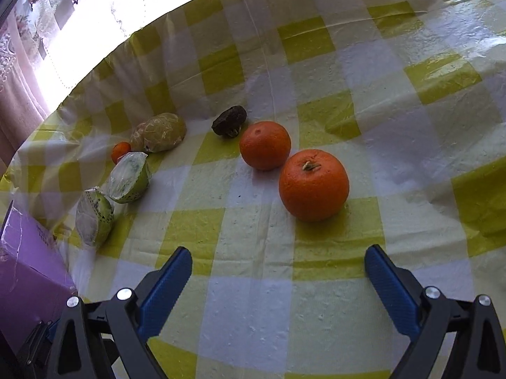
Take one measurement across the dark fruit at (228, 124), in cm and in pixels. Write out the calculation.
Actual size ≈ 3.9 cm
Edges: (218, 135), (244, 108)
Size in the image = √((244 - 218)² + (135 - 108)²) = 37 px
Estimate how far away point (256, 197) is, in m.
0.17
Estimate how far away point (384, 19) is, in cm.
16.7
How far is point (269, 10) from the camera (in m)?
0.20
